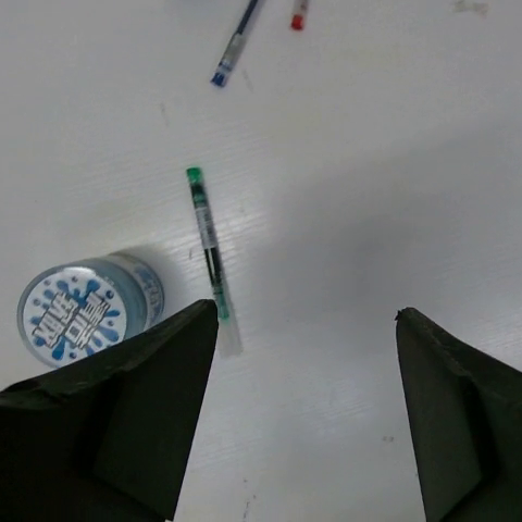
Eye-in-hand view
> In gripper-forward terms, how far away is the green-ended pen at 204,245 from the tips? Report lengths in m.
0.124 m from the fingertips.
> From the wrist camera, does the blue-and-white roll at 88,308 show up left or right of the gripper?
Should be left.
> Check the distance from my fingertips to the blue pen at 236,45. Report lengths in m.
Approximately 0.237 m.
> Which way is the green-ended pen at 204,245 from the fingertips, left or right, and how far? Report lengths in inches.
Roughly 3.1 in left.
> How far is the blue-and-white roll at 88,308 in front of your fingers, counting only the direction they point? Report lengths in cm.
I'd say 5.3 cm.
